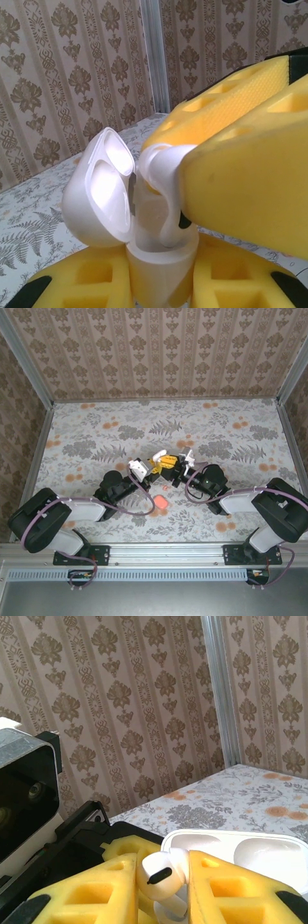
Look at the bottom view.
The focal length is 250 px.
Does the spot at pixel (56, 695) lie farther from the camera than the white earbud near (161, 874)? Yes.
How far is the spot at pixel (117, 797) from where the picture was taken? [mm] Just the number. 723
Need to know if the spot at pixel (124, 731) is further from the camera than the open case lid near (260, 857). Yes.
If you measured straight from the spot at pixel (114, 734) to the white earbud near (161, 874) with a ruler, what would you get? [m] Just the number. 0.631
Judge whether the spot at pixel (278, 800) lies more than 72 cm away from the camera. No.
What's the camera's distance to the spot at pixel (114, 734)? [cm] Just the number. 68.8
